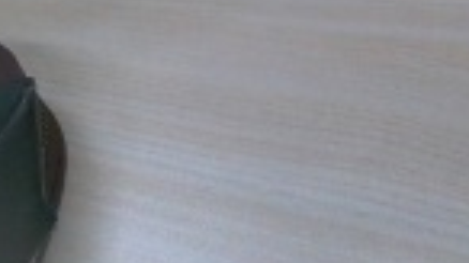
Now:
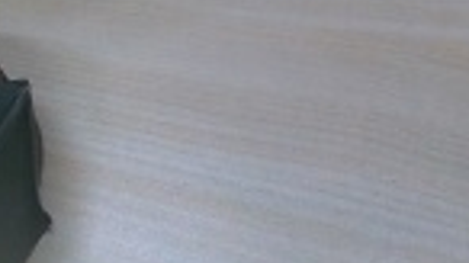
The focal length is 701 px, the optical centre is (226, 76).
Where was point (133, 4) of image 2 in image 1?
[153, 11]
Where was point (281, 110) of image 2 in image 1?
[301, 114]
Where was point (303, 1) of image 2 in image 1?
[322, 7]
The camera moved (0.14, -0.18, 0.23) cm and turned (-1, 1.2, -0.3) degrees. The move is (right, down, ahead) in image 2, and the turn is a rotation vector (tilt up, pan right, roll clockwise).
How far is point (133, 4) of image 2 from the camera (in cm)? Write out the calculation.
Match in image 1: (153, 11)
Lens distortion: small
With the camera's turn undone = (153, 11) rotated by (1, -1.2, 0.3) degrees = (138, -2)
Disparity in y = -2 − 4 = -6 px, too small to triangulate
Depth ≈ 20.6 cm
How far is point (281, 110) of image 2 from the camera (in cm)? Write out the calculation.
Match in image 1: (301, 114)
Lens distortion: small
With the camera's turn undone = (301, 114) rotated by (1, -1.2, 0.3) degrees = (286, 102)
Disparity in y = 102 − 110 = -8 px, too small to triangulate
Depth ≈ 17.3 cm
